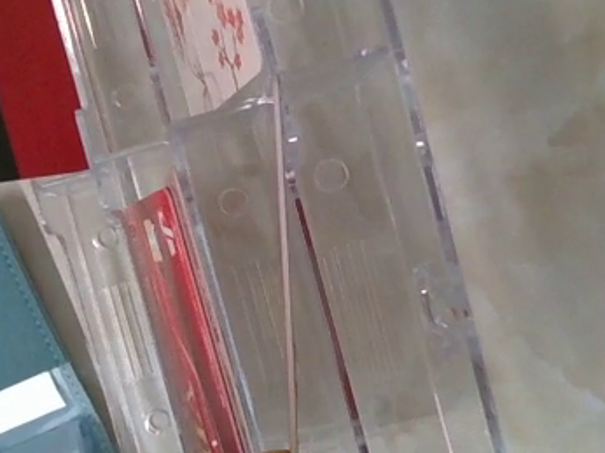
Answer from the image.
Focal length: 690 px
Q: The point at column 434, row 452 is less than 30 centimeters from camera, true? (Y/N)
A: Y
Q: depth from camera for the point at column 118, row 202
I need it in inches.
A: 8.6 inches
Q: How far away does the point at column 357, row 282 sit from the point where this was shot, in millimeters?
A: 217 millimeters
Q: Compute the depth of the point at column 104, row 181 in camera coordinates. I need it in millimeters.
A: 218 millimeters
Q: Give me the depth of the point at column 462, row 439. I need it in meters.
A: 0.219 meters
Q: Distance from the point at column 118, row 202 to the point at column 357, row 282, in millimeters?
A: 80 millimeters
